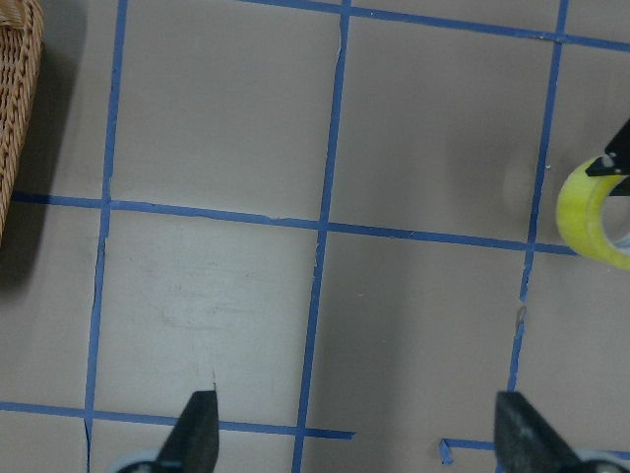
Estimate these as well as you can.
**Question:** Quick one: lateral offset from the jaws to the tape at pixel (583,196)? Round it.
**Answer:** Close to 23 centimeters to the right.

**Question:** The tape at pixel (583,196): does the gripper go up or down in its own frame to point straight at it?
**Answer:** The gripper should go up.

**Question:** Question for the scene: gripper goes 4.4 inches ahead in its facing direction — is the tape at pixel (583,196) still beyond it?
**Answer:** yes

